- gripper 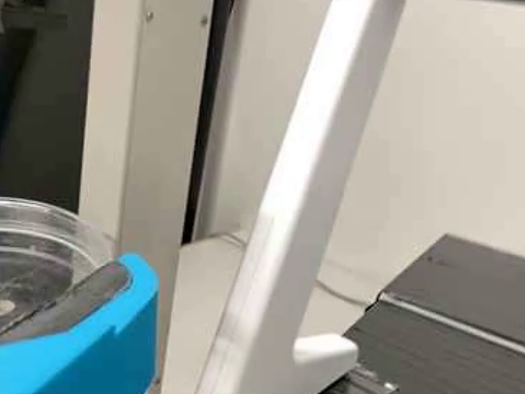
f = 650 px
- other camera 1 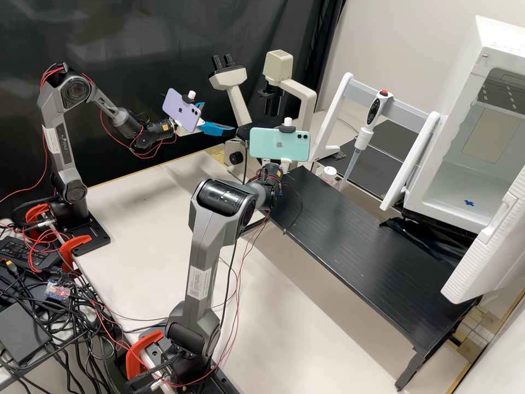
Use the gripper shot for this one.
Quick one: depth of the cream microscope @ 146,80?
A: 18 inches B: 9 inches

B

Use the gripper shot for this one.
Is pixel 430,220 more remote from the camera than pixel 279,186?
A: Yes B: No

A

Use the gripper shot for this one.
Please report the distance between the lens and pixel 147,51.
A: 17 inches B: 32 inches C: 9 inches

C

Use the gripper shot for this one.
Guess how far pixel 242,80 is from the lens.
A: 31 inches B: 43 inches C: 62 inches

B

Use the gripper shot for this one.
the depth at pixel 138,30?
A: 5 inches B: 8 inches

B

